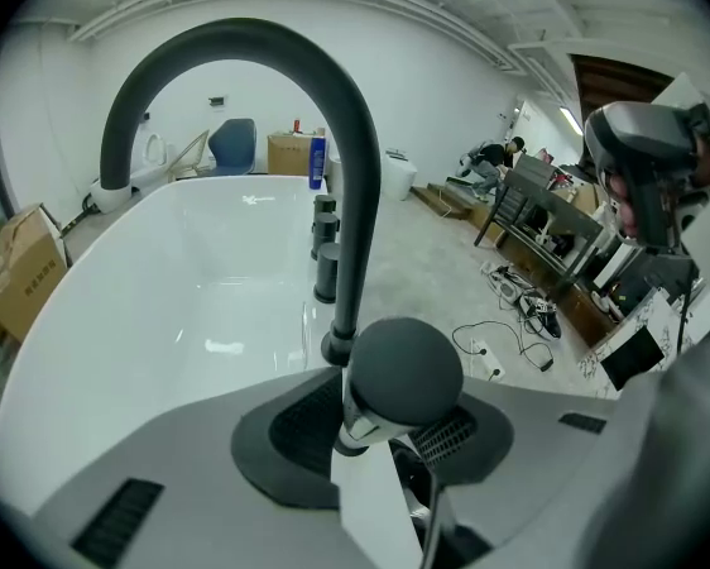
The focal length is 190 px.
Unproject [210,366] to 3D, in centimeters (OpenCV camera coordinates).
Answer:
(-50.0, 28.5, 54.7)

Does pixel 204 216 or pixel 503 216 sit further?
pixel 503 216

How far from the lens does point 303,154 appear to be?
156.7cm

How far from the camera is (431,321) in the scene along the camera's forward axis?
100.8cm

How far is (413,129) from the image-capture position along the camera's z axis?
219.0cm

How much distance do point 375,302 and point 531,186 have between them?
162.8 cm

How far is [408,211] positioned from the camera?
2179 mm

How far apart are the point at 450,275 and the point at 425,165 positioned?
7.567ft

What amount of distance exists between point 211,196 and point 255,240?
272 millimetres

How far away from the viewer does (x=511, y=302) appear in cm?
118.7

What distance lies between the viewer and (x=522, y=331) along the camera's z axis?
1000mm

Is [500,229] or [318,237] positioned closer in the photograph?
[318,237]

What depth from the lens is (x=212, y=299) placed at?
715 millimetres

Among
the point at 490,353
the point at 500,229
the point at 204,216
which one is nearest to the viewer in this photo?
the point at 204,216

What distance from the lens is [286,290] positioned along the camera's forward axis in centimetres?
82.8

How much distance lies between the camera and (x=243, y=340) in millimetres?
638

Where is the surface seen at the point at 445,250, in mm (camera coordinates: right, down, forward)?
(830, -305, 1609)

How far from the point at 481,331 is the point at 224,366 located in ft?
4.177

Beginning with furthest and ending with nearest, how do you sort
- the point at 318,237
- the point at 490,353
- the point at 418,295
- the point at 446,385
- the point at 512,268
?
1. the point at 512,268
2. the point at 418,295
3. the point at 490,353
4. the point at 318,237
5. the point at 446,385

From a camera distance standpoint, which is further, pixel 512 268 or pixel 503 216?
pixel 503 216

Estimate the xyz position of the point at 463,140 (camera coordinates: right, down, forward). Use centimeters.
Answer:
(179.0, -240.6, 238.8)

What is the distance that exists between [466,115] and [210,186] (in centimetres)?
358.7

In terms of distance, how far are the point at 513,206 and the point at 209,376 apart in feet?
9.647
